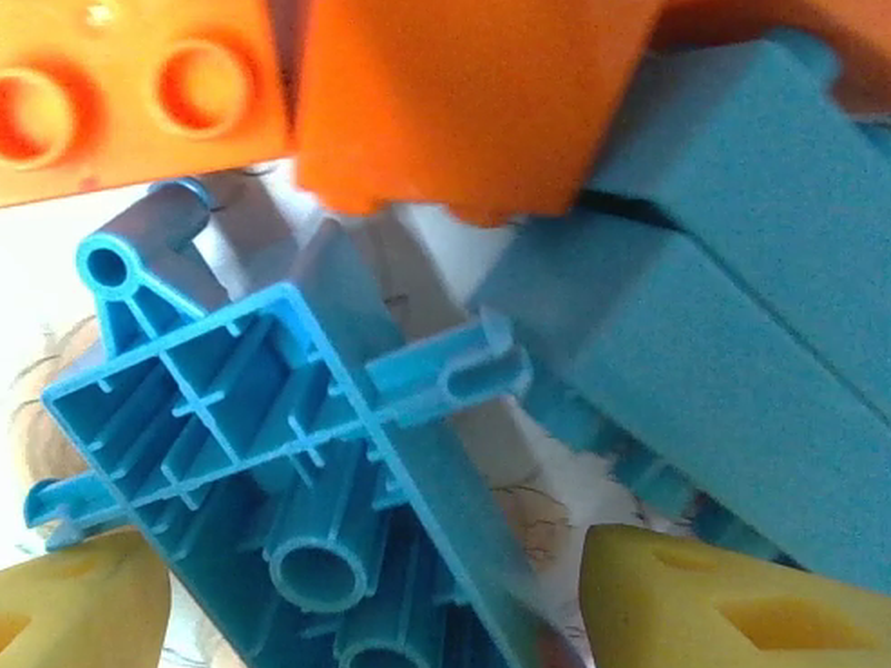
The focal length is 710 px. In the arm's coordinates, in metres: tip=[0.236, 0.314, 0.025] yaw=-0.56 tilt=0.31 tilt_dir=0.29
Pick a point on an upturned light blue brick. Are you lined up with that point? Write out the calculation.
Upturned light blue brick: pixel (310, 477)
Where the gripper would land: (376, 562)
Offset right in the picture ≈ -0.009 m
Offset up in the picture ≈ 0.019 m
Picture right, in the arm's axes = (cos(yaw), sin(yaw)) = (cos(-0.56), sin(-0.56)) = (0.847, -0.531)
Picture up, in the arm's axes = (-sin(yaw), cos(yaw)) = (0.531, 0.847)
Move = offset right × picture right + offset up × picture up = -0.009 × (0.847, -0.531) + 0.019 × (0.531, 0.847) = (0.002, 0.021) m
New position = tip + move = (0.236, 0.314) + (0.002, 0.021) = (0.238, 0.335) m
Distance to move = √(0.002² + 0.021²) = 0.021 m
Lined up (within 0.02 m)? 0.021 ≥ 0.02, so no
